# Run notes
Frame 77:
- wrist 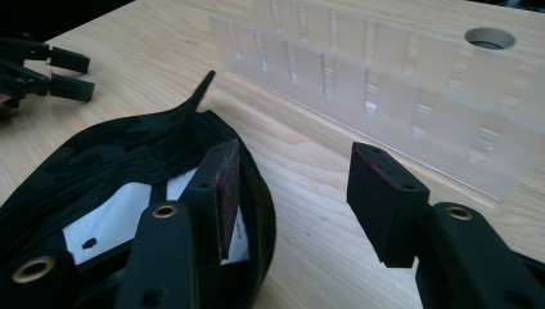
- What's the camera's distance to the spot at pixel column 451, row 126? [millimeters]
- Approx. 178 mm.
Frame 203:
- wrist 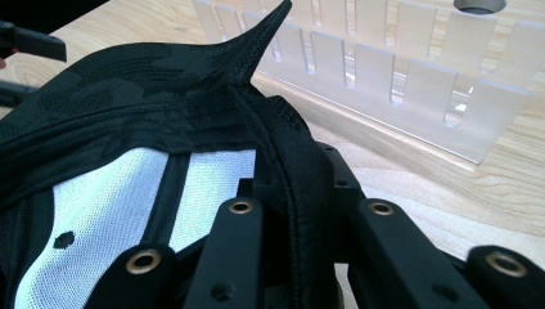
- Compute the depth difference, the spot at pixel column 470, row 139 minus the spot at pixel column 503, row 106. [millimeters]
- Approx. 31 mm.
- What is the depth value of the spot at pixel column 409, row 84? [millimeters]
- Approx. 186 mm.
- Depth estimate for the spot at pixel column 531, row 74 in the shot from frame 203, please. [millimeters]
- Approx. 197 mm.
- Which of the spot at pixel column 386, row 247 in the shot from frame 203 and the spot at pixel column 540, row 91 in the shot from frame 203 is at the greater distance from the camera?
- The spot at pixel column 540, row 91 in the shot from frame 203.
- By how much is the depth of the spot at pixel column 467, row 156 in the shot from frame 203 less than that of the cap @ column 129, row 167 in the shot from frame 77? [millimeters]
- 35 mm.
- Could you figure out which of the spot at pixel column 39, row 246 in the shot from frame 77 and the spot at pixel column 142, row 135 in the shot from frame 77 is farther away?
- The spot at pixel column 142, row 135 in the shot from frame 77.
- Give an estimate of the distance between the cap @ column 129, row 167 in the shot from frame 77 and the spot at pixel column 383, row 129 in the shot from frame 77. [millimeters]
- Approx. 214 mm.
